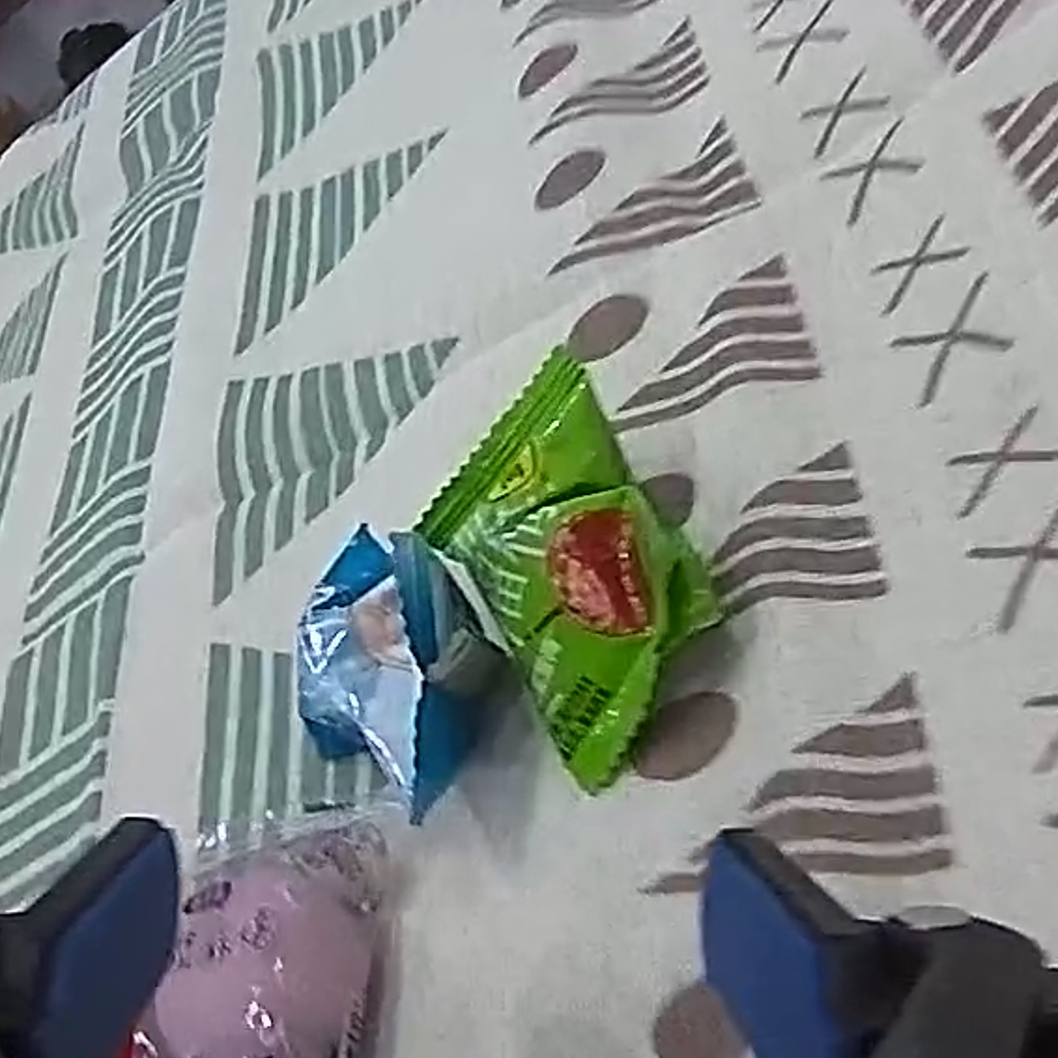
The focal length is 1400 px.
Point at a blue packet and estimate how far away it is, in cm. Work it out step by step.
Location: (399, 670)
Opposite edges: (310, 600), (480, 728)
Size in pixels = √((480 - 310)² + (728 - 600)²) = 213 px
Real size ≈ 3.6 cm
Distance from the camera = focal length · real size / size in pixels = 1400 · 3.6 / 213 = 23.7 cm
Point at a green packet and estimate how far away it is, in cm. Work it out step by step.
Location: (597, 593)
Opposite edges: (493, 623), (659, 518)
Size in pixels = √((659 - 493)² + (623 - 518)²) = 196 px
Real size ≈ 3.1 cm
Distance from the camera = focal length · real size / size in pixels = 1400 · 3.1 / 196 = 22.1 cm
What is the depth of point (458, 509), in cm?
23.6
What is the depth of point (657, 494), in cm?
23.8
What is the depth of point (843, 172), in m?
0.249
